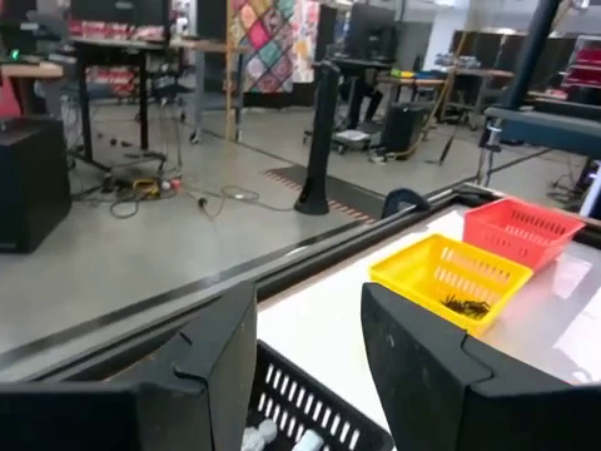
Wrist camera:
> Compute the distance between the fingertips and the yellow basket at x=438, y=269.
0.406 m
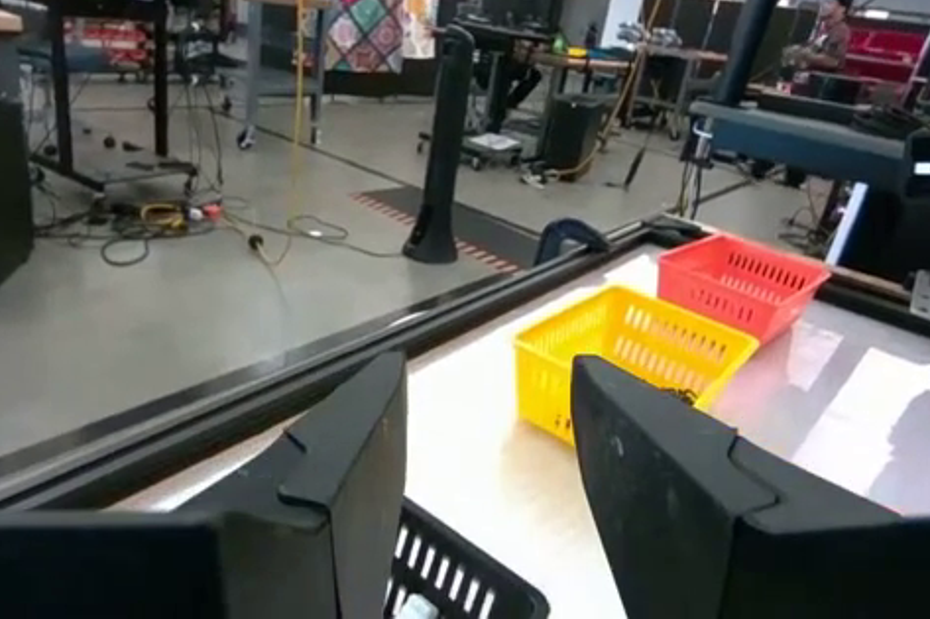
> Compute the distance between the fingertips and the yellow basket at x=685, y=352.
0.384 m
